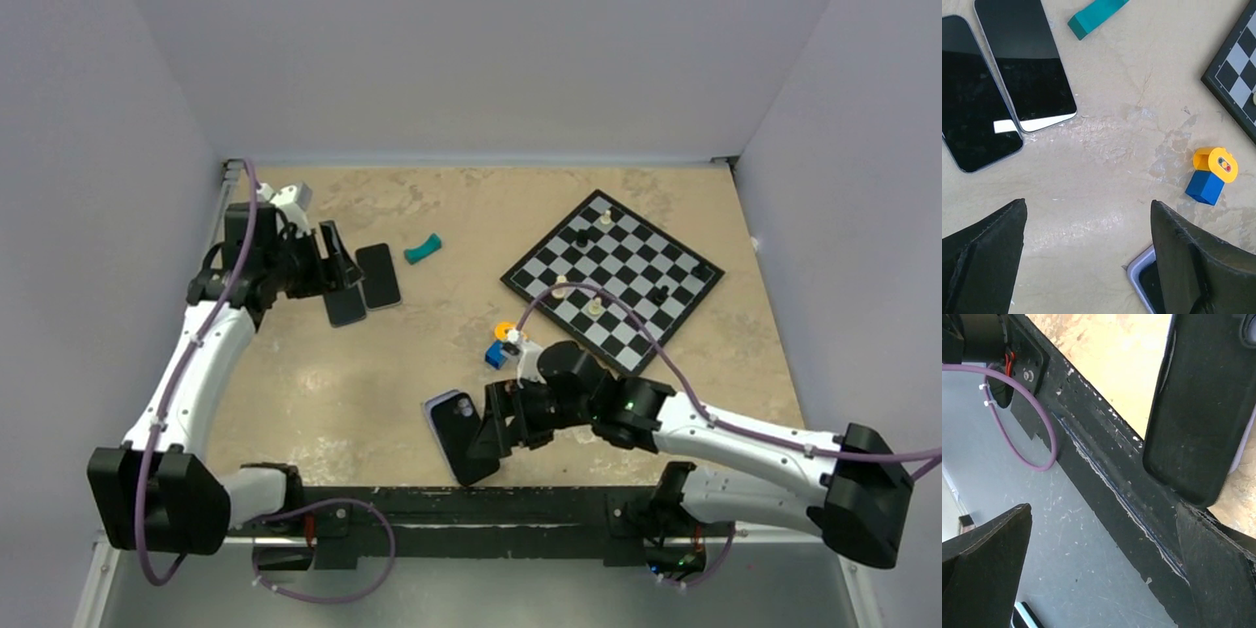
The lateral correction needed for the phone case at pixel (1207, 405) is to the right.
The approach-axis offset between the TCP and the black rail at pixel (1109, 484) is 11.6 cm.
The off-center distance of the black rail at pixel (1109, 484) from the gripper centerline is 0.8 cm right.
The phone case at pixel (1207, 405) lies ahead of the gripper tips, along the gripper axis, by 9.1 cm.
